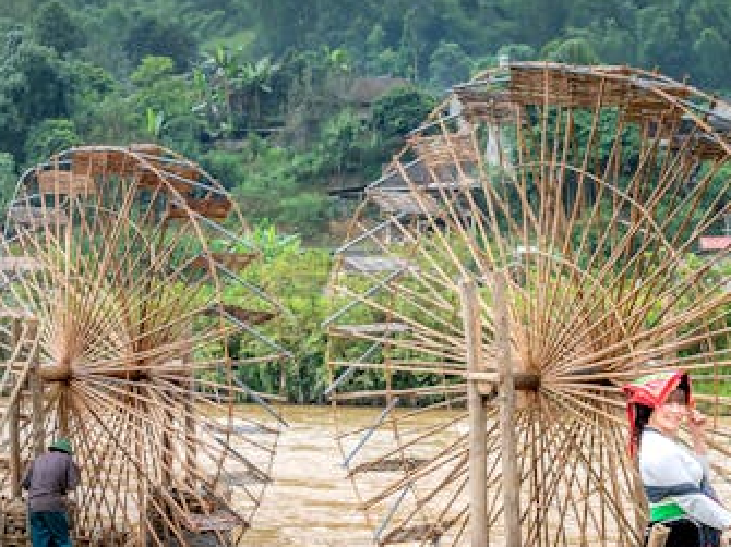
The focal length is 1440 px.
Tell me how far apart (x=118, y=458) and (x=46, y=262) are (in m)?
1.96

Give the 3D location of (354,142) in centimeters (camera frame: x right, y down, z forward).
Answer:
(-40, -535, 6009)

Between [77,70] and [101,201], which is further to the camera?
[77,70]

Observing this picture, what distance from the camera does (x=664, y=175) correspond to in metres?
9.78

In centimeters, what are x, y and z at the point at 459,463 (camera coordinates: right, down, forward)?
(67, 137, 1035)

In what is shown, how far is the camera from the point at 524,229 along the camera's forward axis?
9.94m

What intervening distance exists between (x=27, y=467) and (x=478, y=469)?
5672 millimetres

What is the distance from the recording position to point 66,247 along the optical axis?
13813 millimetres

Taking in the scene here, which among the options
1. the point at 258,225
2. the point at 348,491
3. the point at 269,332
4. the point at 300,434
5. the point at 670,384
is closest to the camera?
the point at 670,384

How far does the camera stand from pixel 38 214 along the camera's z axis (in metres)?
14.7

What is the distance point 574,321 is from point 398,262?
1.92m

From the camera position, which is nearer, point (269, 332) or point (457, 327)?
point (457, 327)

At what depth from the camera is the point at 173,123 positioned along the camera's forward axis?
212ft

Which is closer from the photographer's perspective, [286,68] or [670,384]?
[670,384]

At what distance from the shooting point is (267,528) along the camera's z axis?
16957mm

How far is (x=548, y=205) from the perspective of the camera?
9817 millimetres

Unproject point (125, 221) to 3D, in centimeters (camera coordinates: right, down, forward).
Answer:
(-223, -48, 1396)

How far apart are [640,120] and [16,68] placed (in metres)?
53.0

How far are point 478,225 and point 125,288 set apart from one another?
16.0ft

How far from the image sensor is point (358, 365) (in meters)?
9.77

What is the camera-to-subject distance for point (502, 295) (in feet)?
29.6

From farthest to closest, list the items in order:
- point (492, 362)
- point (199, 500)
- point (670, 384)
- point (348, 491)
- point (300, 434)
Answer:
1. point (300, 434)
2. point (348, 491)
3. point (199, 500)
4. point (492, 362)
5. point (670, 384)

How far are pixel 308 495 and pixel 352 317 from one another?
1253 cm
